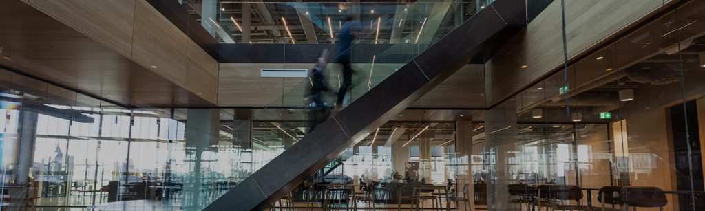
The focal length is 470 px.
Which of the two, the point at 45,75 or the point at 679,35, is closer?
the point at 679,35

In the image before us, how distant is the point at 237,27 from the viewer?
10.6 metres

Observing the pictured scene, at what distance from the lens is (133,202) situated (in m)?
9.84

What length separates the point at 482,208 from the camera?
10398 millimetres

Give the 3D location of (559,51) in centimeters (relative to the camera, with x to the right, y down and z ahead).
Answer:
(263, -68, 604)

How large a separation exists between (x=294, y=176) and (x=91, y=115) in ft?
13.8

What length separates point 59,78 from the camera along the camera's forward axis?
721 centimetres

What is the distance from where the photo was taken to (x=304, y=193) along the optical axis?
11.4 m

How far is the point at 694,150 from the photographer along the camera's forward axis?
12.2 ft

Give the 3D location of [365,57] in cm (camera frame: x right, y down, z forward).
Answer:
(22, -78, 773)

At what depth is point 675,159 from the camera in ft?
12.9

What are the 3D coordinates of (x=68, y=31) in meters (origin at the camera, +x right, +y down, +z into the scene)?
(-2.97, -0.78, 4.96)

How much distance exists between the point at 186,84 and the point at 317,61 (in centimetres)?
292

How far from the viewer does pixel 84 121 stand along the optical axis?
8312 mm

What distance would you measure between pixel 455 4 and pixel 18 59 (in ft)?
21.6

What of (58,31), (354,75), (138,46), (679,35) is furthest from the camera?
(354,75)

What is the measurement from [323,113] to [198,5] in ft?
12.7

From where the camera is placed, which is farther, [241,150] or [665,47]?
[241,150]

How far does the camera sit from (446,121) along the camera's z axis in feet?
37.0

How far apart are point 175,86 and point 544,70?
582 centimetres

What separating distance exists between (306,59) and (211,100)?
7.02ft

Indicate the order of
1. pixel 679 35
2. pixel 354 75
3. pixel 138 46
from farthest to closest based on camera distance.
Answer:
1. pixel 354 75
2. pixel 138 46
3. pixel 679 35
